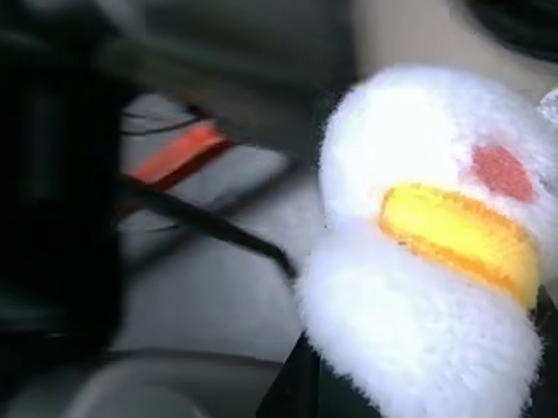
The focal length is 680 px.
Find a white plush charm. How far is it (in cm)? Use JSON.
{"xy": [436, 246], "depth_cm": 7.0}
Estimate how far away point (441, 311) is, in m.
0.065
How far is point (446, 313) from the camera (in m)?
0.065
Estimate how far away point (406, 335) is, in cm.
6.4
